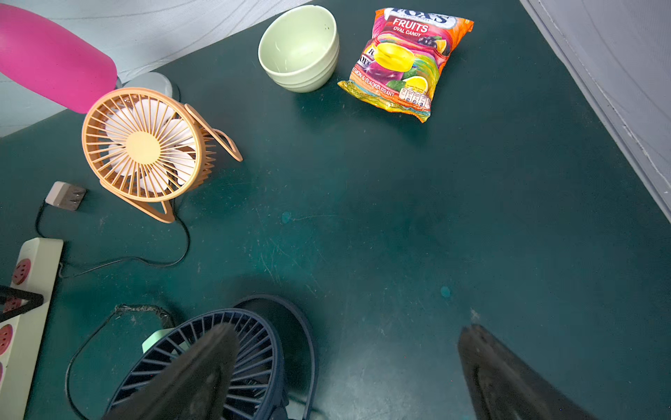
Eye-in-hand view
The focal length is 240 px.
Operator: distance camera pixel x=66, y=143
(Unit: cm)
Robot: ~50.6 cm
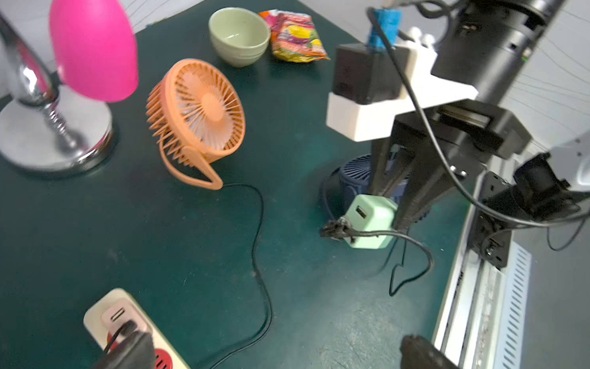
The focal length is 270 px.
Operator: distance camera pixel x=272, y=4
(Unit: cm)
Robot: ~68.3 cm
